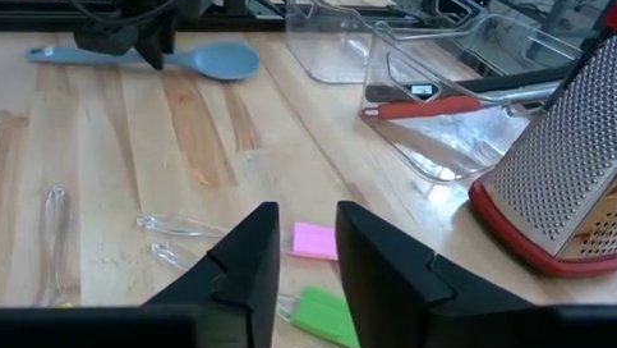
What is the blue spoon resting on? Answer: The blue spoon is resting on the wooden table.
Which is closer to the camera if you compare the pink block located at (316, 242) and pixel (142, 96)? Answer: the pink block located at (316, 242)
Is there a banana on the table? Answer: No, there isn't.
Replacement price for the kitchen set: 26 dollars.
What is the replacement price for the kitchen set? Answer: The replacement price is 26 dollars.
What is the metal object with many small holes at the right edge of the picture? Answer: A grater
